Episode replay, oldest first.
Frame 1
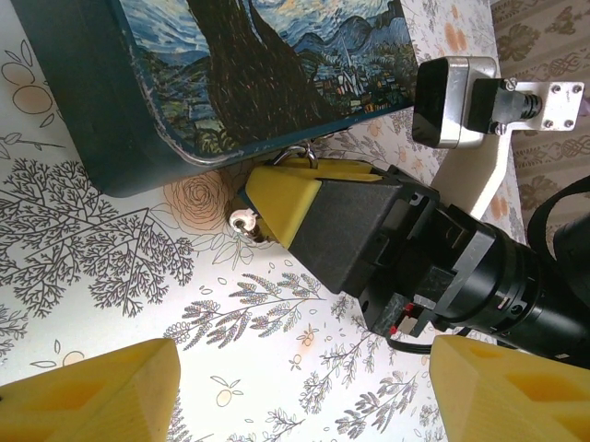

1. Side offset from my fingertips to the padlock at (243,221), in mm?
Left: 32 millimeters
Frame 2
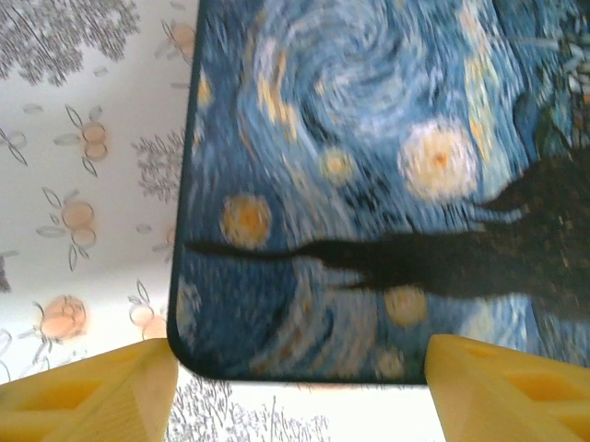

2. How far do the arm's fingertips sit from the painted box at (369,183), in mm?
About 48 millimeters
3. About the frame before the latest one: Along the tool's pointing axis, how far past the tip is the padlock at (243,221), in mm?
About 106 millimeters
